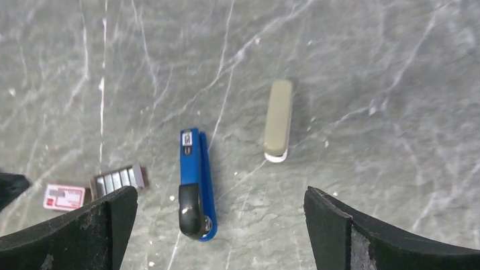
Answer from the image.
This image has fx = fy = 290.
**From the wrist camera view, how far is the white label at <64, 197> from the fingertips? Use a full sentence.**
Right now, the white label at <64, 197> is 37.6 cm from the gripper tips.

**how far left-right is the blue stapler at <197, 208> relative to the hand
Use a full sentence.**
Measured left/right from the fingertips, the blue stapler at <197, 208> sits 3.5 cm left.

